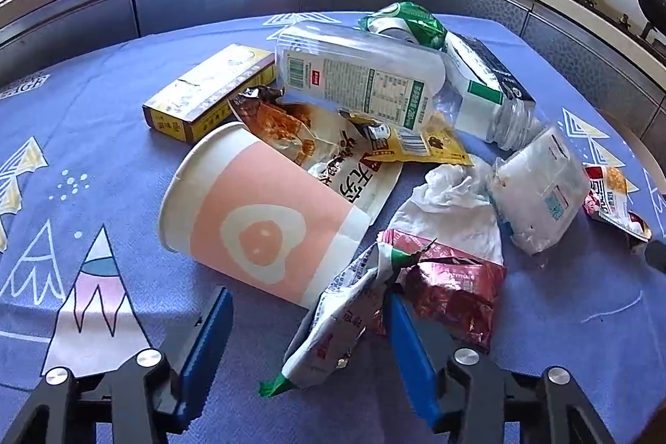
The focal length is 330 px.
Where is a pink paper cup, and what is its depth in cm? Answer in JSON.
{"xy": [240, 209], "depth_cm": 13.7}
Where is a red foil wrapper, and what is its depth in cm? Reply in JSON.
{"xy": [455, 291], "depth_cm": 15.2}
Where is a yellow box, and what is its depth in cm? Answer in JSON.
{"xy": [190, 107], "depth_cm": 22.8}
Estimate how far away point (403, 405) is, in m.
0.14
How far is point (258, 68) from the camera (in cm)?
26.4
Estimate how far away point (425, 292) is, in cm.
15.9
